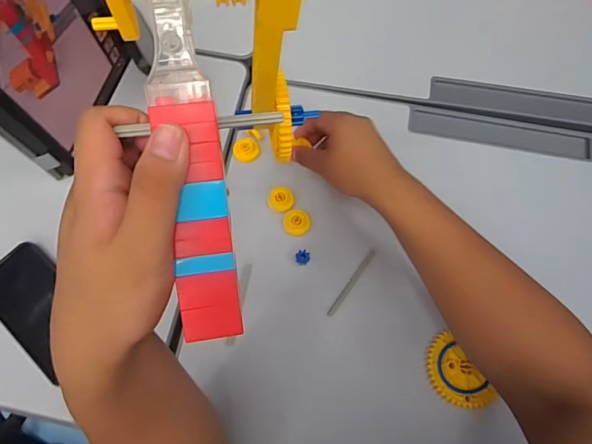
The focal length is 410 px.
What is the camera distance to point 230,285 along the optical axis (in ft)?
0.721

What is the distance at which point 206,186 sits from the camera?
8.23 inches

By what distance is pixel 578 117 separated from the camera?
0.560 metres

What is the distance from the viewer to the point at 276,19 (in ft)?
0.817

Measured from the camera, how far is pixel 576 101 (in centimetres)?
56.6

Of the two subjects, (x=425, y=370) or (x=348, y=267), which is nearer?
(x=425, y=370)

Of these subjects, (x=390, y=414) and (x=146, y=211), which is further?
(x=390, y=414)

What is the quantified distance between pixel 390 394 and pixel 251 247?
223 mm

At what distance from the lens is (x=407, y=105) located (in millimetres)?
560

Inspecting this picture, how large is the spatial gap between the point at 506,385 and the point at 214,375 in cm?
28.7

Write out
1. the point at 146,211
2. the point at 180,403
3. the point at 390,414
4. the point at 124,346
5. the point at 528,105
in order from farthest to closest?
the point at 528,105, the point at 390,414, the point at 180,403, the point at 124,346, the point at 146,211

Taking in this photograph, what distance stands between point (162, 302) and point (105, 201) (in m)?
0.057

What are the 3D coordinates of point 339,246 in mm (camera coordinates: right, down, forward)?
(52, 30, 498)

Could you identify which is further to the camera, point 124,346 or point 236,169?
point 236,169

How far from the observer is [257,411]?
1.454ft

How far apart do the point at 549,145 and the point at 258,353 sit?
47.2 cm

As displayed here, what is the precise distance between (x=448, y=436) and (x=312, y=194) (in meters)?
0.302

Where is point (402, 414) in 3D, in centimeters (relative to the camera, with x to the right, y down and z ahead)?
(11.1, 20.0, 42.8)

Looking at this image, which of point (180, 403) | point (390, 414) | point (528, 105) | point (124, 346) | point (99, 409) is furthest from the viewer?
point (528, 105)

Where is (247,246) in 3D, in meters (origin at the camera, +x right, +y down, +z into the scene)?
(-0.058, 0.029, 0.492)

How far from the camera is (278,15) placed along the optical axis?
9.69 inches

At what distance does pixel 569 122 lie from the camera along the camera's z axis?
560 millimetres

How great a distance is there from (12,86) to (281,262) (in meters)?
0.331
